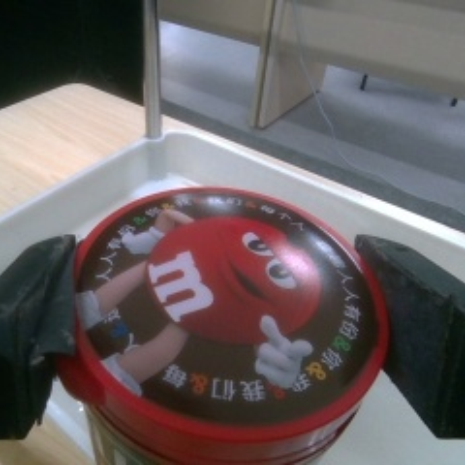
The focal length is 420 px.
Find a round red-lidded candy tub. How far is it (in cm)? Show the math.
Position in the image: (229, 310)
Opposite edges: (78, 325), (386, 325)
Apparent size = 386 − 78 = 308 px
True size ≈ 5.8 cm
Depth = focal length × true size / apparent size = 420 × 5.8 / 308 = 7.9 cm
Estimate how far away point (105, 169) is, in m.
0.29
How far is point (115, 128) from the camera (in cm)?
48.4
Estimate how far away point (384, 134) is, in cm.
189.9
